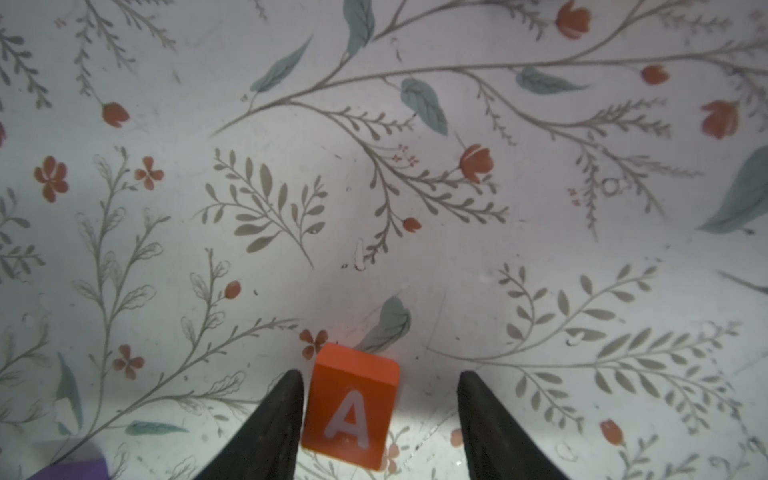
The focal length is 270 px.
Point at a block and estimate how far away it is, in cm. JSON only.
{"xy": [356, 379], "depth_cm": 9.0}
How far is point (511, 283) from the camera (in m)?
0.098
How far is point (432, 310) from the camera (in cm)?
10.1
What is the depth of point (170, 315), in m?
0.113
